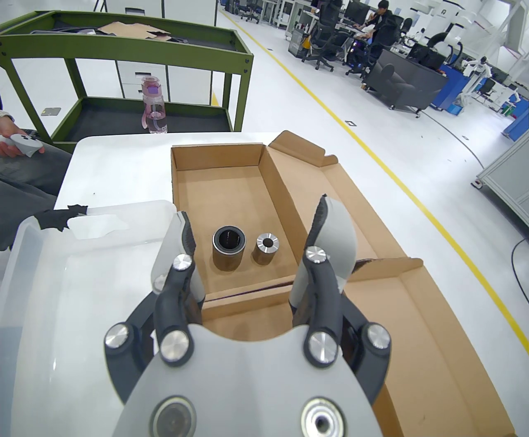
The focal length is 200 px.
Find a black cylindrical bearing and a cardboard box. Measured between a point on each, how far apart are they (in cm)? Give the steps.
Black cylindrical bearing: pixel (228, 240), depth ≈ 32.6 cm
Cardboard box: pixel (438, 389), depth ≈ 26.8 cm
Gap in the image plane ≈ 40.1 cm
Depth gap = 32.6 - 26.8 = 5.8 cm
Straight-line distance = √(gap in the image plane² + depth gap²) = √(40.1² + 5.8²) = 40.5 cm
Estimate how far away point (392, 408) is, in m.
0.214
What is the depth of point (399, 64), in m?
2.697
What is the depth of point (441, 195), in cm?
175.2
